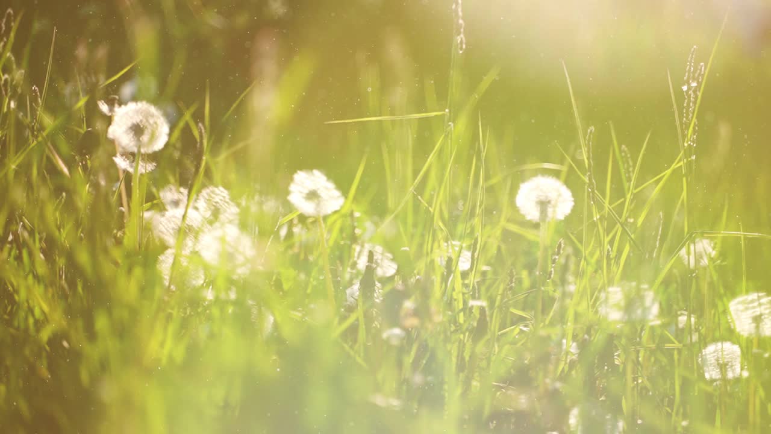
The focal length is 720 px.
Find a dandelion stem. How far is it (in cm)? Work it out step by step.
Pixel: (540, 260)
Edge pixels: (537, 328), (544, 202)
Size in pixels = √((544 - 537)² + (328 - 202)²) = 126 px
Real size ≈ 9.0 cm
Depth = focal length · real size / size in pixels = 720 · 9.0 / 126 = 51.4 cm
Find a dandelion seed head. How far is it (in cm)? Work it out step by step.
Pixel: (138, 128)
Edge pixels: (111, 123), (168, 134)
Size in pixels = √((168 - 111)² + (134 - 123)²) = 58 px
Real size ≈ 4.1 cm
Depth = focal length · real size / size in pixels = 720 · 4.1 / 58 = 50.9 cm
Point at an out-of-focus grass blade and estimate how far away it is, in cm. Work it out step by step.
Pixel: (390, 117)
Edge pixels: (324, 122), (445, 113)
Size in pixels = √((445 - 324)² + (122 - 113)²) = 121 px
Real size ≈ 8.5 cm
Depth = focal length · real size / size in pixels = 720 · 8.5 / 121 = 50.6 cm
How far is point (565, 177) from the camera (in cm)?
51.1
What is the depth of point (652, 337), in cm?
49.8
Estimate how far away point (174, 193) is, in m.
0.51
